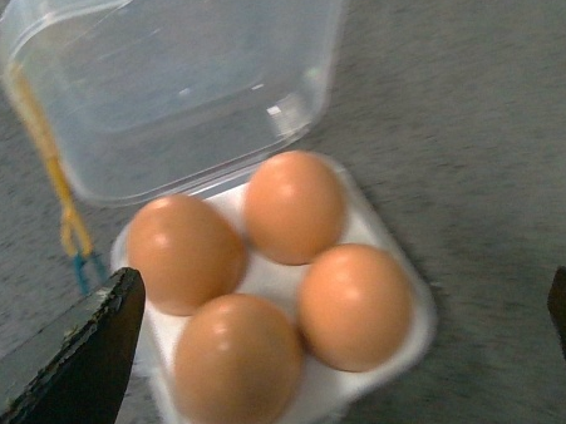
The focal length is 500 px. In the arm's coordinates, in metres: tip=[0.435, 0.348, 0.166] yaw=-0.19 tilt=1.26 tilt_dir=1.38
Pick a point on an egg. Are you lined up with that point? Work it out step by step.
Egg: at (239, 349)
Going straight down, the gripper lands at: (314, 412)
Offset right in the image ≈ -0.023 m
Offset up in the image ≈ 0.010 m
Image right, in the arm's axes = (cos(yaw), sin(yaw)) = (cos(-0.19), sin(-0.19)) = (0.982, -0.189)
Image up, in the arm's axes = (-sin(yaw), cos(yaw)) = (0.189, 0.982)
Move = offset right * image right + offset up * image up = -0.023 * (0.982, -0.189) + 0.010 * (0.189, 0.982) = (-0.021, 0.014) m
Goal = tip + move = (0.435, 0.348) + (-0.021, 0.014) = (0.414, 0.362) m
Distance to move = sqrt((-0.021)^2 + 0.014^2) = 0.025 m
Lined up (within 0.02 m)? 0.025 >= 0.02, so no
